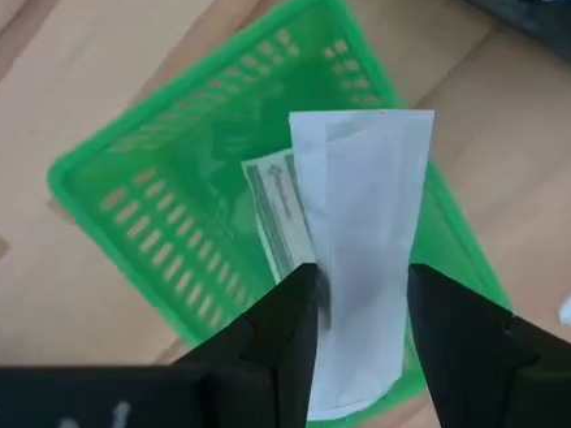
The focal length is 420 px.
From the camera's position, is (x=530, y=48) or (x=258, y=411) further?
(x=530, y=48)

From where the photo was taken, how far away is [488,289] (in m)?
0.15

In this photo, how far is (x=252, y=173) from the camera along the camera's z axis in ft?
0.65

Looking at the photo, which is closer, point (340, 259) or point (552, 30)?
point (340, 259)

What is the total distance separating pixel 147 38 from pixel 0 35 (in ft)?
0.19

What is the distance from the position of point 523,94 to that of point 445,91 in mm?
37

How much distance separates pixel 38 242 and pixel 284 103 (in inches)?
5.44

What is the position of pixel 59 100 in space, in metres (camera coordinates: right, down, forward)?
(-0.098, -0.049, 0.192)

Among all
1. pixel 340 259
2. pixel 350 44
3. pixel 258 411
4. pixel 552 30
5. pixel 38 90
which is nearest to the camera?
pixel 258 411

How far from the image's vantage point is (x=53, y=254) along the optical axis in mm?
219

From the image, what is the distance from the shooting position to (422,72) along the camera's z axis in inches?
7.14

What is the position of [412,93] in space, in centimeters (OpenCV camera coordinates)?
(5.8, -5.5, 18.5)

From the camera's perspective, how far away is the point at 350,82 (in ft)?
0.54

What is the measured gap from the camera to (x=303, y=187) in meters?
0.10

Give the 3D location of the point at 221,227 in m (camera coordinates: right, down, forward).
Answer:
(-0.030, 0.006, 0.209)

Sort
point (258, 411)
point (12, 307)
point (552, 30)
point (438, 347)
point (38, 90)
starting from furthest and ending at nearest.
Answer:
point (12, 307)
point (38, 90)
point (552, 30)
point (438, 347)
point (258, 411)

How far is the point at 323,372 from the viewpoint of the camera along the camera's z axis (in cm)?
11.7

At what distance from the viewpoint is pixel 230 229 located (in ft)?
0.69

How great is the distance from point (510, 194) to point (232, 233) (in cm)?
14.0

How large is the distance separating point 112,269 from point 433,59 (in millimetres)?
185

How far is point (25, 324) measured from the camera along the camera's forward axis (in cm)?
23.4

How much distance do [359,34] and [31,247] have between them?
0.19 meters

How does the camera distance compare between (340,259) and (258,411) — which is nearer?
(258,411)
